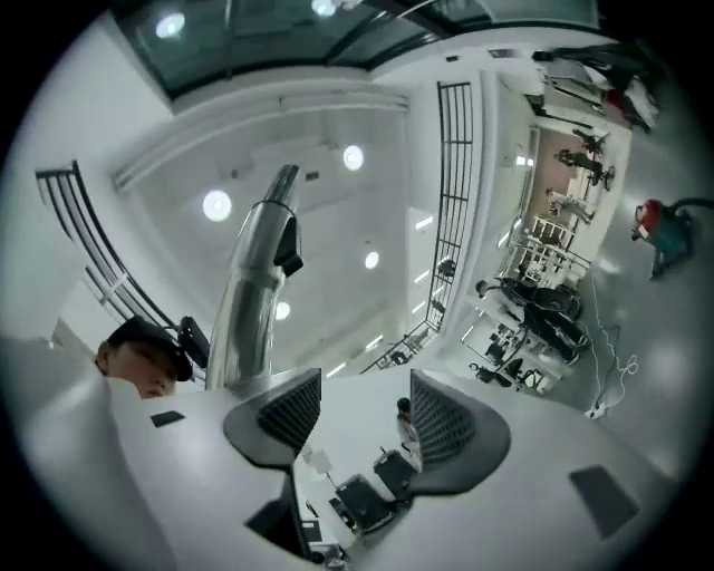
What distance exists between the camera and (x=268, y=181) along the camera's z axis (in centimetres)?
319.2

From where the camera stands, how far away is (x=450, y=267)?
4.998 m

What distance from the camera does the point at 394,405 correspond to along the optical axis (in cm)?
364.1

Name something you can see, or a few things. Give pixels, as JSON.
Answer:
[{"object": "tube", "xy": [251, 291]}]
